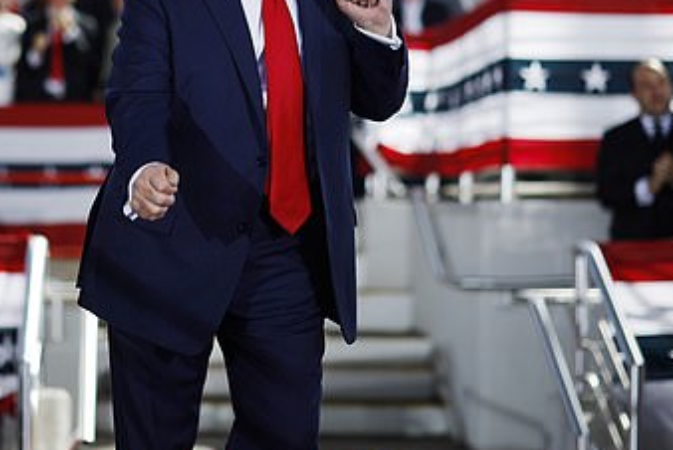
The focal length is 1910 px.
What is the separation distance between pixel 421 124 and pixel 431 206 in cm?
97

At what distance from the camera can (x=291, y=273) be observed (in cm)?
407

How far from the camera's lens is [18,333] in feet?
25.5

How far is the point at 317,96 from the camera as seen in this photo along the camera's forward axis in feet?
13.3

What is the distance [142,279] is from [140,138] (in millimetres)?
311

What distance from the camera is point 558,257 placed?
9.25m

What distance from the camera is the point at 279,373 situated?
4.03 meters

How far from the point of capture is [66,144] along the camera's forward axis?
1155 cm

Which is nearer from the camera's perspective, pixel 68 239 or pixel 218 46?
pixel 218 46

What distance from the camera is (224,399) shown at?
924 centimetres

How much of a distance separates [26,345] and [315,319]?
3535 millimetres

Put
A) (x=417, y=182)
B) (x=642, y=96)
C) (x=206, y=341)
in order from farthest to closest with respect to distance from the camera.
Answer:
(x=417, y=182)
(x=642, y=96)
(x=206, y=341)

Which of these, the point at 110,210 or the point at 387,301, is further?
the point at 387,301

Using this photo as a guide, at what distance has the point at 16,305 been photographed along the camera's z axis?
320 inches

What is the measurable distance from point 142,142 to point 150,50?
242 mm

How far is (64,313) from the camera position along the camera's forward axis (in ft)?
30.9

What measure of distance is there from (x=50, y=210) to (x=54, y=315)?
2.54m

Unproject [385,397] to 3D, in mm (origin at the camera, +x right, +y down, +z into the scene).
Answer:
(243, 861, 9592)

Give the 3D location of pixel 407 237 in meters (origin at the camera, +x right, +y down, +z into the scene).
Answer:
(0.39, 0.07, 10.57)

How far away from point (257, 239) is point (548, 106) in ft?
18.0

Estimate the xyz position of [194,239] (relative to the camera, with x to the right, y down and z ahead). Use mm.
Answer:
(-298, 31, 3989)

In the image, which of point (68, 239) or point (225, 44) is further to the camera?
point (68, 239)

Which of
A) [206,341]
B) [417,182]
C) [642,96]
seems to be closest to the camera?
[206,341]
